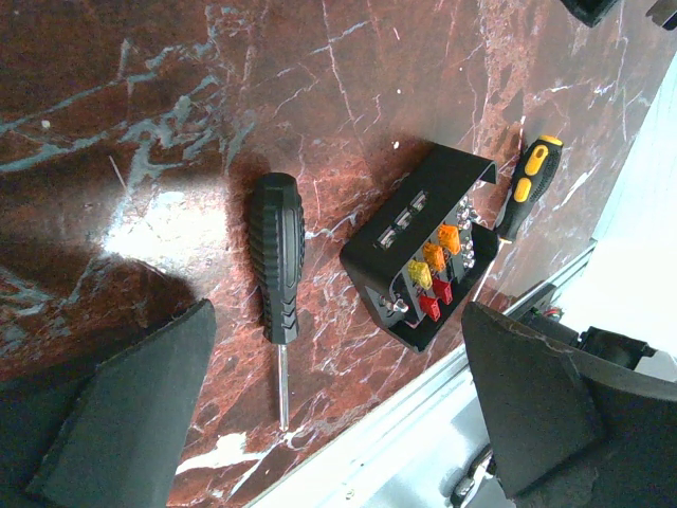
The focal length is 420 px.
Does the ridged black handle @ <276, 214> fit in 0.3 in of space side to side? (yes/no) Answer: No
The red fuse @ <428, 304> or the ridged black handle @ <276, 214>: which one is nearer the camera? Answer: The ridged black handle
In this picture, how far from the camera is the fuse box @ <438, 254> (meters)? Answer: 0.202 m
